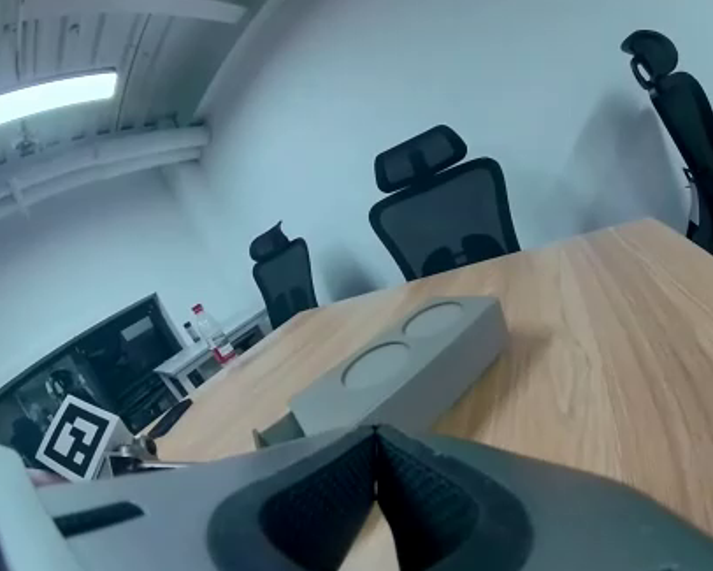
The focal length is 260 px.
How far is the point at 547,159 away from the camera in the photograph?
0.99m

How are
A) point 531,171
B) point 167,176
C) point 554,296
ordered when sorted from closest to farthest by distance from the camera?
point 554,296 → point 531,171 → point 167,176

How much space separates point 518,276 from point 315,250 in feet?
5.57

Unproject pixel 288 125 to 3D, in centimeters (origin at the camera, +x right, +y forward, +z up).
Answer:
(-47.8, 168.7, 111.1)

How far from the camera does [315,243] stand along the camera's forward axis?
78.02 inches

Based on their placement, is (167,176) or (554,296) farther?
(167,176)

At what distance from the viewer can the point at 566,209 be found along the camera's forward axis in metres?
1.02

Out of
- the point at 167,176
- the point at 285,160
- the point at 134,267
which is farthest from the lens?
the point at 167,176

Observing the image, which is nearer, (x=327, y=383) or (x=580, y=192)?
(x=327, y=383)

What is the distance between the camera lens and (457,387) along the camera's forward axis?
244mm

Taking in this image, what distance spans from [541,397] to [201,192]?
3056 millimetres

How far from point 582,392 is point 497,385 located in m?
0.08

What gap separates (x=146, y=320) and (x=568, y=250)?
3.13 m

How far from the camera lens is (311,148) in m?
1.67

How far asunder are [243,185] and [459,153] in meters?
1.90

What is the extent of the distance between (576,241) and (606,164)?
868 mm

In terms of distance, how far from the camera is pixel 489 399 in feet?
0.75

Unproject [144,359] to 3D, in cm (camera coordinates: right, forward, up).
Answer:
(-209.9, 219.8, -69.5)

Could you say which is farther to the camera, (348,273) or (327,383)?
(348,273)

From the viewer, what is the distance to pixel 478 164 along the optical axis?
890 millimetres

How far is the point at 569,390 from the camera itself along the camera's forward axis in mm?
182

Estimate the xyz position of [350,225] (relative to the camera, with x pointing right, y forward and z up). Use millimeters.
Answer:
(-43, 1758, 401)

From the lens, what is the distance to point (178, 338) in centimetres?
239.5
